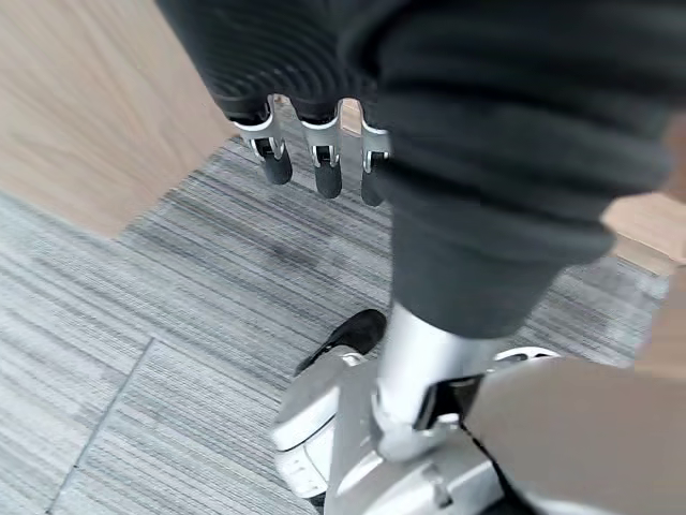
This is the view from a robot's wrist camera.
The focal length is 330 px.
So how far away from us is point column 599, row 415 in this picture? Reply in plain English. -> The depth of point column 599, row 415 is 10.2cm.
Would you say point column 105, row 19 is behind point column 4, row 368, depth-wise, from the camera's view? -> no
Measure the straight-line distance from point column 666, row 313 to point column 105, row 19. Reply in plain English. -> The 3D distance between point column 666, row 313 and point column 105, row 19 comes to 89.0cm.
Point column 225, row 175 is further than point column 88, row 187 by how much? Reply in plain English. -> Relative to the camera, point column 225, row 175 is deeper than point column 88, row 187 by 17.1cm.
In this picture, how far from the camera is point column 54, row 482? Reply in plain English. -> The depth of point column 54, row 482 is 53.0cm.
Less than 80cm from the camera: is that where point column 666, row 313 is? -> yes
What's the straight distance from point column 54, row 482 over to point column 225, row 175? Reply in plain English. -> The 3D distance between point column 54, row 482 and point column 225, row 175 comes to 57.9cm.
